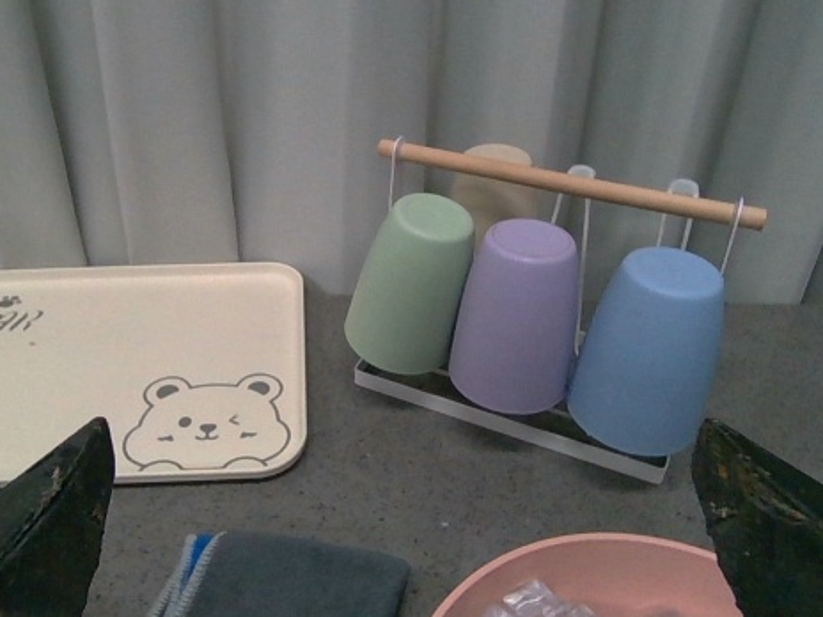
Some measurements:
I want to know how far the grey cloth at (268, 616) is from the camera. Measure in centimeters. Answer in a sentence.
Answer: The grey cloth at (268, 616) sits about 36.4 cm away.
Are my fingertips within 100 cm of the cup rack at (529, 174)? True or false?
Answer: true
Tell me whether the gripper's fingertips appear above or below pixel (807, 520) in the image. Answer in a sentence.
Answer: The gripper's fingertips appear above pixel (807, 520) in the image.
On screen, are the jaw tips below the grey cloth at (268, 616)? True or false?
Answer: False.
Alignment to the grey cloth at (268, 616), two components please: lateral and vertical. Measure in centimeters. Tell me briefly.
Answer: About 4.0 cm left and 26.4 cm down.
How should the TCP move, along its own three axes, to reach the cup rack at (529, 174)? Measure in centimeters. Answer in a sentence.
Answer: In the end effector's own frame, reaching the cup rack at (529, 174) takes a move of 12.5 cm right, 10.8 cm down and 37.2 cm forward.
